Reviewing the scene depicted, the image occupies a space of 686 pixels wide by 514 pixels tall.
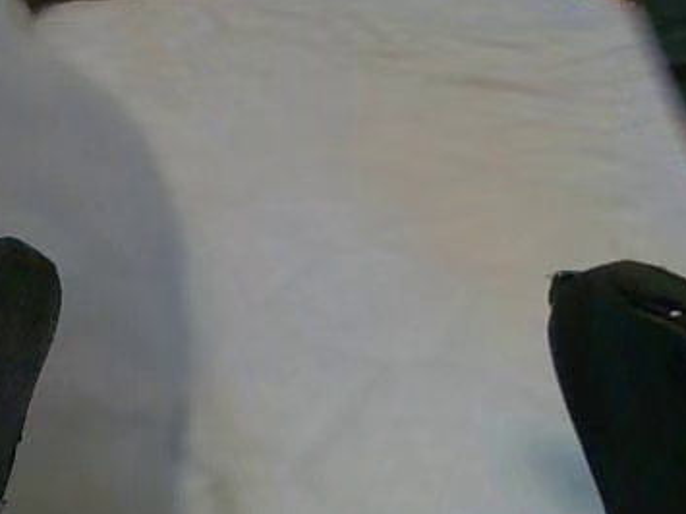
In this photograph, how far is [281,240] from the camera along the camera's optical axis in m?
0.575

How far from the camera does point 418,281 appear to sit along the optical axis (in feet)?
1.740

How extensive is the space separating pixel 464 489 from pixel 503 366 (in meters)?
0.092

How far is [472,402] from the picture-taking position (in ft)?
1.434

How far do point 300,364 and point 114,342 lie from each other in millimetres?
181

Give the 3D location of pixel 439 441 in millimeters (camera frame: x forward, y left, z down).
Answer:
(413, -47, 93)

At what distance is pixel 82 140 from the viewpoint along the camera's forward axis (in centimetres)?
37.7

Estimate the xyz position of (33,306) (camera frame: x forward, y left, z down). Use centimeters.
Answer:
(9.5, 3.8, 0.6)

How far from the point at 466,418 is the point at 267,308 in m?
0.146

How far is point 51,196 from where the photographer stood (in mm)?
320

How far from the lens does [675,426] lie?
80 millimetres

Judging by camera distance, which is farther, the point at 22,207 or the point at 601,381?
the point at 22,207

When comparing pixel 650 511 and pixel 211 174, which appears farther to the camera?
pixel 211 174

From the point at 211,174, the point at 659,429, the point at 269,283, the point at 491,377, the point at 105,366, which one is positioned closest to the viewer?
the point at 659,429

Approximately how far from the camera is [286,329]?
0.486m

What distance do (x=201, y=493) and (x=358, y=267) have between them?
0.686 feet

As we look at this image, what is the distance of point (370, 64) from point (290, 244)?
370mm

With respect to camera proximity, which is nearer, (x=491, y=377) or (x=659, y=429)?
(x=659, y=429)

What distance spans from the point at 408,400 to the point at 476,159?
0.993 feet

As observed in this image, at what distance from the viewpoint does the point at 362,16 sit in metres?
1.017

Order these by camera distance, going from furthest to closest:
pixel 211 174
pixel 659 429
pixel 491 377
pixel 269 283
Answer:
pixel 211 174, pixel 269 283, pixel 491 377, pixel 659 429

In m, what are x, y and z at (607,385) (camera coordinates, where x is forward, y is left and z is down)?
(0.092, -0.029, 0.014)

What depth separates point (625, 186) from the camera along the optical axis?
2.086 ft
